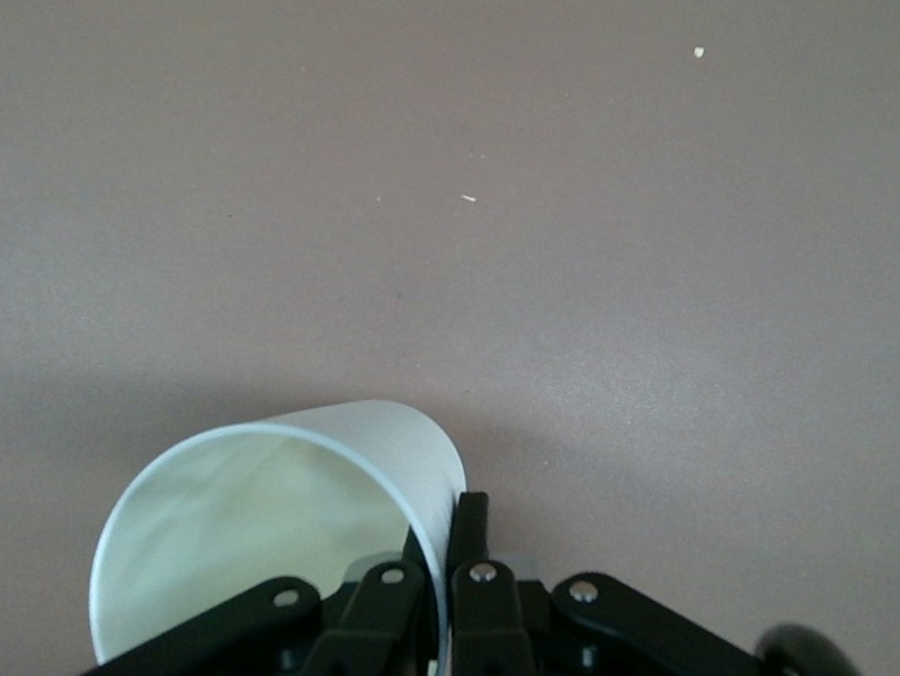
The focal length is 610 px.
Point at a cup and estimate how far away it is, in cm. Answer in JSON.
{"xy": [301, 494], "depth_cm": 19.5}
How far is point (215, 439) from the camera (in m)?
0.14
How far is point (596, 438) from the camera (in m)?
0.25
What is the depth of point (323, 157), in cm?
26.7
